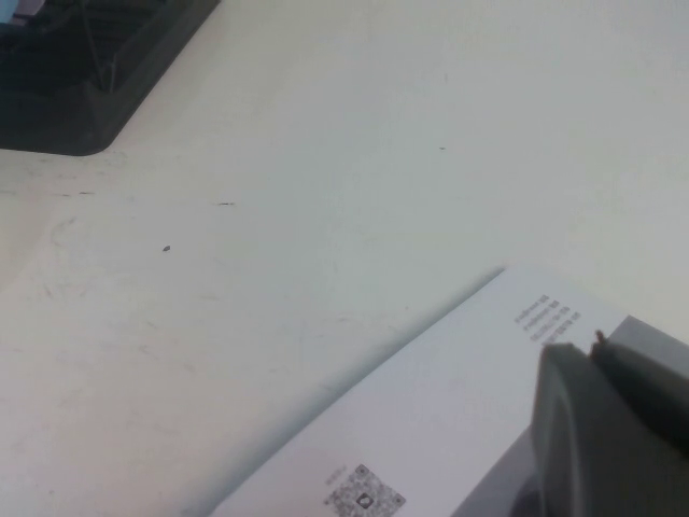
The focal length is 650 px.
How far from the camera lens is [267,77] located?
48.6 centimetres

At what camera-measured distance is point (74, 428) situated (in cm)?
25.3

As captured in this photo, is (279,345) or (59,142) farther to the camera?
(59,142)

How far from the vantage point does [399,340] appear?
0.289 m

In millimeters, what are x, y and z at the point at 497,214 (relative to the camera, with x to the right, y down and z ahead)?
(89, -28, 359)

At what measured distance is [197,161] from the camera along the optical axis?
399mm

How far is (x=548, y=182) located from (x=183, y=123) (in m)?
0.236

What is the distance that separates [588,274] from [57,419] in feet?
0.818

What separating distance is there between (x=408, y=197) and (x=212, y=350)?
0.150 m

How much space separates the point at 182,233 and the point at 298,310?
86 millimetres

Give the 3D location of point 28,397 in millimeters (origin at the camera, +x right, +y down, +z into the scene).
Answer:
(-124, 53, 264)

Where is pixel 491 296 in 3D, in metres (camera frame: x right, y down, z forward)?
(0.074, 0.015, 0.309)

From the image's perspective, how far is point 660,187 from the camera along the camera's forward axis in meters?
0.380

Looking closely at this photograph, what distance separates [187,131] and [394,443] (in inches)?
10.39

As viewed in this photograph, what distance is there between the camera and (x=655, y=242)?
1.124 ft

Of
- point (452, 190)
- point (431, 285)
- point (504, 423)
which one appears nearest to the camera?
point (504, 423)

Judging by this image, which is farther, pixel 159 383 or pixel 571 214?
pixel 571 214

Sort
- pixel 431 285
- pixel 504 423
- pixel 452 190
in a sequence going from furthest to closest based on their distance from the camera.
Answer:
pixel 452 190, pixel 431 285, pixel 504 423

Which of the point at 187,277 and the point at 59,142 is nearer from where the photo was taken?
the point at 187,277

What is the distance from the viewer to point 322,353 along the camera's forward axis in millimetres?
283

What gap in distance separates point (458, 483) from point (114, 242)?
0.688 ft

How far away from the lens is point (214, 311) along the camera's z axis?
0.302 meters

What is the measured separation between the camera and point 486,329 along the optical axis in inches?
11.51
